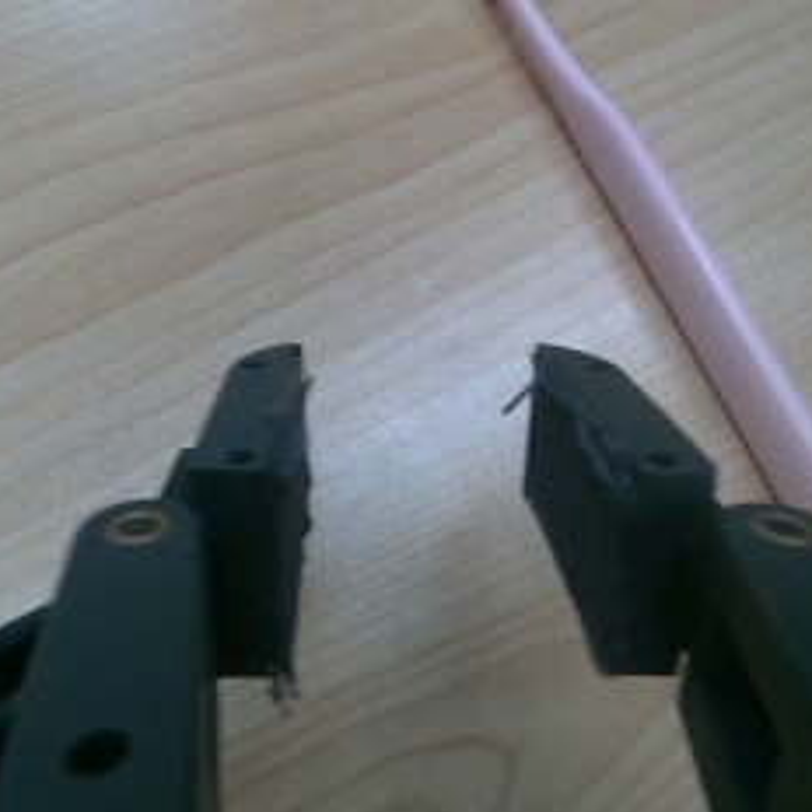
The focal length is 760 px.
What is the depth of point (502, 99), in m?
0.165
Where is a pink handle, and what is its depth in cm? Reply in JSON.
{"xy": [782, 428], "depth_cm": 13.9}
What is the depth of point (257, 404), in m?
0.089
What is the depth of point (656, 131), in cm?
16.6
